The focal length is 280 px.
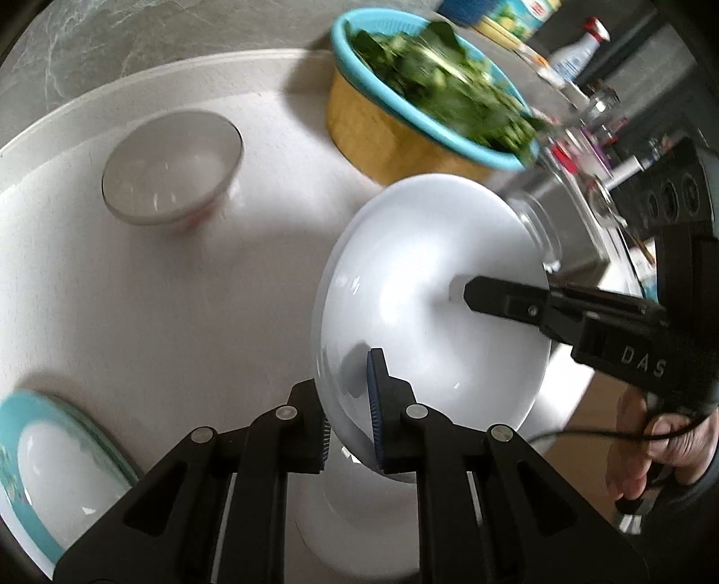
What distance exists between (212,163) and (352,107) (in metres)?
0.152

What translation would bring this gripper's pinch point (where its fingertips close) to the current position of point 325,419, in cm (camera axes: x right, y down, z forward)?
(-0.8, 0.6, -4.9)

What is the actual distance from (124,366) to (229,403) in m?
0.094

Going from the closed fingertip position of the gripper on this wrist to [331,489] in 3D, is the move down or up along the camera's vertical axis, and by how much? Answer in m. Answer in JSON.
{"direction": "down", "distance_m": 0.129}

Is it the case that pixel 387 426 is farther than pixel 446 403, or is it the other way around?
pixel 446 403

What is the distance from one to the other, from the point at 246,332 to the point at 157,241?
0.373ft

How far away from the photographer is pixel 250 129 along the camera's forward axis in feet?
0.856

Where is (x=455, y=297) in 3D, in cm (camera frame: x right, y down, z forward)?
(6.2, 0.4, 15.5)

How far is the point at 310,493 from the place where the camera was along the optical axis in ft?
0.587

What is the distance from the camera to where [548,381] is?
31.0 cm

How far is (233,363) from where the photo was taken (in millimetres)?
193

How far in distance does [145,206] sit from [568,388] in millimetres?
610

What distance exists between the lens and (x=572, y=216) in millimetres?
660

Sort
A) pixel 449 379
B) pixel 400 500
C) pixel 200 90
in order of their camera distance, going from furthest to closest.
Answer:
pixel 200 90 → pixel 400 500 → pixel 449 379

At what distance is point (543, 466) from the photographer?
0.048 m

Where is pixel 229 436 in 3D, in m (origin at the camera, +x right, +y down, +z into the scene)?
(-0.036, 0.043, 0.068)

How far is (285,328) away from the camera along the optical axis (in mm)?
216

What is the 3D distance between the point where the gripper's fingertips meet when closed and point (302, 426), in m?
0.057

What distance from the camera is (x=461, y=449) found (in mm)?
64

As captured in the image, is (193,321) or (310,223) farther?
(310,223)

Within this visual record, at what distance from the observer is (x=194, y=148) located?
0.222 m

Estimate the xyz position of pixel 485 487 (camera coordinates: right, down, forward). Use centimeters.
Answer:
(3.7, 5.3, 5.4)

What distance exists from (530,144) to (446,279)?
20.4cm

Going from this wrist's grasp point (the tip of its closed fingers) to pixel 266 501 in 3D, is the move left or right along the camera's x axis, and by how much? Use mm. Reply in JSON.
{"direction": "left", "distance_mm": 18}

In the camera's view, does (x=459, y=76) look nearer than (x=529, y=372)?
No

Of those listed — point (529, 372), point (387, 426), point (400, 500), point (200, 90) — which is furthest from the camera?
point (200, 90)

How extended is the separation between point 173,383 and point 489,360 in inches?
8.64
